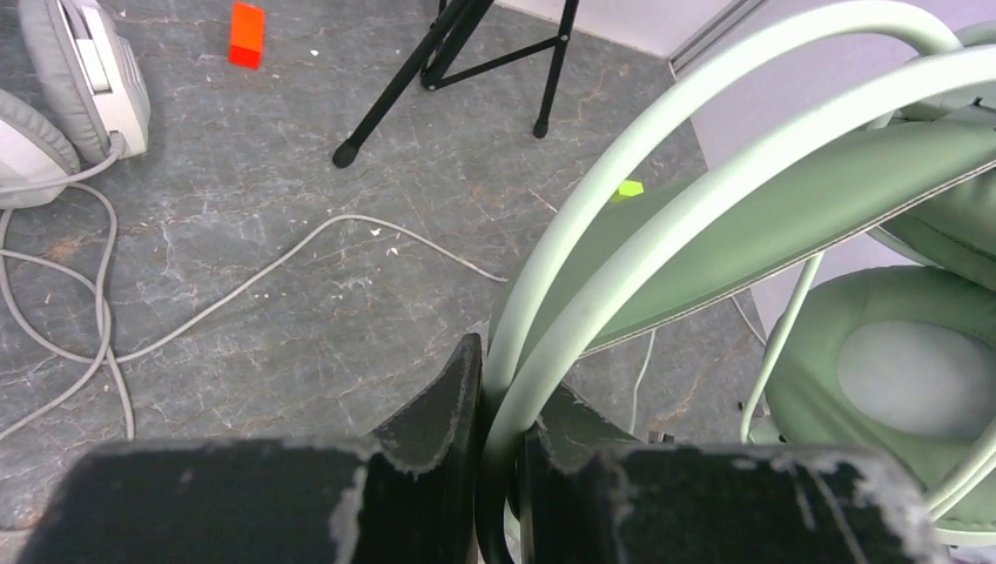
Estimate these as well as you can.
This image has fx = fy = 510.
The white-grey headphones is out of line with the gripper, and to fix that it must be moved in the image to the right.
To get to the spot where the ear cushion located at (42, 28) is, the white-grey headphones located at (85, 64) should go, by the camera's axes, 1.8 centimeters to the left, 1.7 centimeters up and 0.8 centimeters back.
